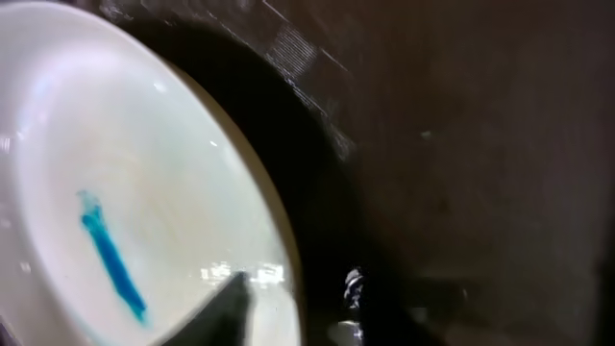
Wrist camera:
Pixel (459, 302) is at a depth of 8.7 centimeters.
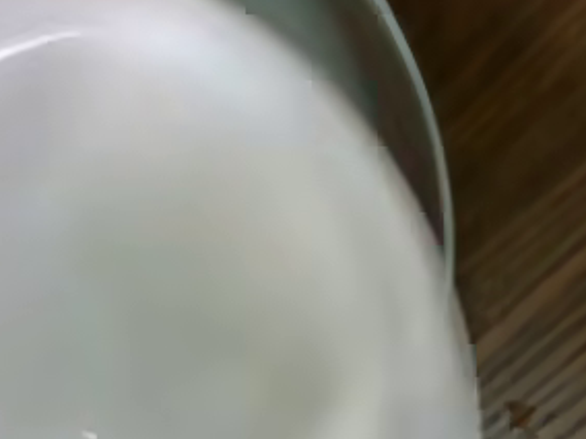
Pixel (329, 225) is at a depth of 14.1 centimeters.
